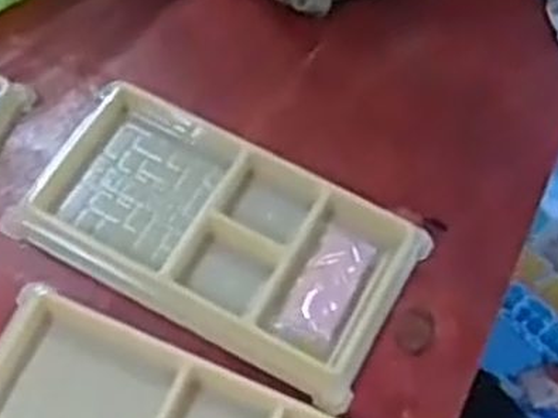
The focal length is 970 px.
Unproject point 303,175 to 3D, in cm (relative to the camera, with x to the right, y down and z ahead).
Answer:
(0.9, -1.2, 36.7)

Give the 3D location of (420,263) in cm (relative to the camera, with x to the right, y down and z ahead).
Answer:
(5.1, 2.0, 36.6)

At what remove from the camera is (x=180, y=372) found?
322 millimetres

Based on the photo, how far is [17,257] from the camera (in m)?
0.345

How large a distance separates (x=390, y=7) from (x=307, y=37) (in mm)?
42

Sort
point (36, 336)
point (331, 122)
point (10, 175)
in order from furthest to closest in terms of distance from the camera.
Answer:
point (331, 122), point (10, 175), point (36, 336)

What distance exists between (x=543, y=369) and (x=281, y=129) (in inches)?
8.90

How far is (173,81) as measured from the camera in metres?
0.396

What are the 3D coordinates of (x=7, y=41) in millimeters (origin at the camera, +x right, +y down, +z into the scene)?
(-113, -70, 399)

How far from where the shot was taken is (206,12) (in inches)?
16.36

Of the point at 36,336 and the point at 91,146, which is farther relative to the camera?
the point at 91,146

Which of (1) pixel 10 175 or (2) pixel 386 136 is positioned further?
(2) pixel 386 136

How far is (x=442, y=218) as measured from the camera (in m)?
0.380

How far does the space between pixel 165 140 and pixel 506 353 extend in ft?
0.811

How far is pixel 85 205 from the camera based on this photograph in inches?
14.38

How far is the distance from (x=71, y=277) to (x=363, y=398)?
4.38 inches

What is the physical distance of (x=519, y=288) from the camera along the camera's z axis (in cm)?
55.0

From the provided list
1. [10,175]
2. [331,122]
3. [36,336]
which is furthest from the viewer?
[331,122]

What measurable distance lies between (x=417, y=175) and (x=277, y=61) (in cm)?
7.5

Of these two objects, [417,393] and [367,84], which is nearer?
[417,393]

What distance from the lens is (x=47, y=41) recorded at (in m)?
0.401

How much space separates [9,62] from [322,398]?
0.187 m

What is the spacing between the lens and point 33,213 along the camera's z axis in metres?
0.344
